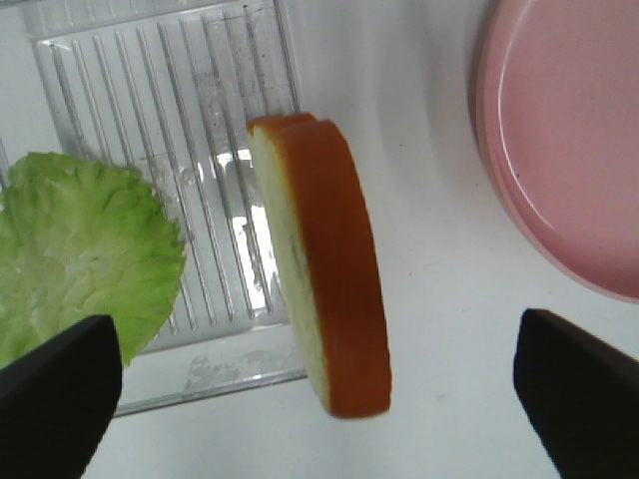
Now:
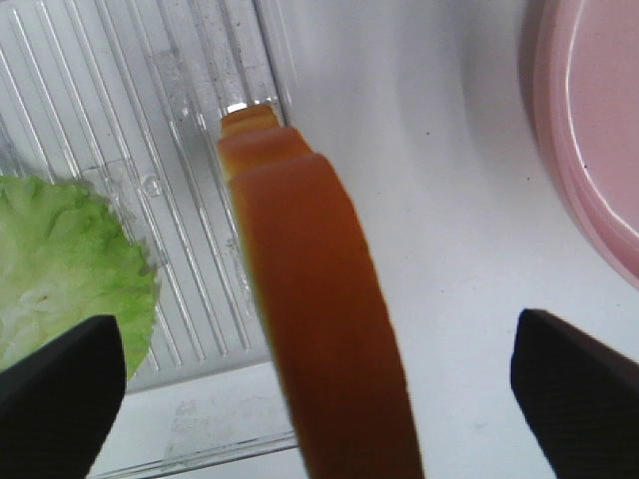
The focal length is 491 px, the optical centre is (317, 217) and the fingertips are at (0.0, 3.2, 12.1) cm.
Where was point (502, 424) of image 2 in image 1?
[459, 396]
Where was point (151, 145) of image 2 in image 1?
[190, 143]
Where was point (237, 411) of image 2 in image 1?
[243, 359]
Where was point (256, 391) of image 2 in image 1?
[258, 347]
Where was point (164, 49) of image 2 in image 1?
[207, 71]
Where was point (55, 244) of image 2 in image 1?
[109, 216]
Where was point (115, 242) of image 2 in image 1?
[155, 219]
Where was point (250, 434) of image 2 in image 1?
[254, 373]
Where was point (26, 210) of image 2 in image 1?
[90, 186]
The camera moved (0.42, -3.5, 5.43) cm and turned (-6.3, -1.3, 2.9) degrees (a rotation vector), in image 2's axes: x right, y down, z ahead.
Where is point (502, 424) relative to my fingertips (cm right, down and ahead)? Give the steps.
Match in image 1: (459, 396)
Lens distortion: small
With the camera's turn undone = (459, 396) rotated by (6.3, 1.3, -2.9) degrees = (474, 331)
Shift in y = 331 - 424 = -93 px
Pixels from centre = 331 - 217 = 114 px
Depth = (focal length × move down - pixels from centre × move ahead) / shift = (491 × (-3.5) - 114 × 5.43) / (-93) = (-1718.5 - 619.02) / (-93) = -2337.52 / (-93) = 25.1 cm
Right of the camera ≈ 9.4 cm
Down from the camera ≈ 10.5 cm
From the fingertips = (right, down, depth) - fingertips = (9.4, 10.5, 25.1) - (0.0, 3.2, 12.1) = (9.4, 7.3, 13.0) cm
Between the fingers? no
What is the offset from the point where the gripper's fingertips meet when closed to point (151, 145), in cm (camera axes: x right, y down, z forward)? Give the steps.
Match in image 1: (190, 143)
Lens distortion: small
With the camera's turn undone = (190, 143) rotated by (6.3, 1.3, -2.9) degrees = (194, 94)
Shift in y = 94 - 145 = -51 px
Pixels from centre = 94 - 217 = -123 px
Depth = (focal length × move down - pixels from centre × move ahead) / shift = (491 × (-3.5) - (-123) × 5.43) / (-51) = (-1718.5 - (-667.89)) / (-51) = -1050.61 / (-51) = 20.6 cm
Right of the camera = (x - centre x) × depth / focal length = (151 - 317) × 20.6 / 491 = -7.0 cm
Down from the camera = (y - centre y) × depth / focal length = (145 - 217) × 20.6 / 491 = -3.0 cm
From the fingertips = (right, down, depth) - fingertips = (-7.0, -3.0, 20.6) - (0.0, 3.2, 12.1) = (-7.0, -6.2, 8.5) cm
Between the fingers? no
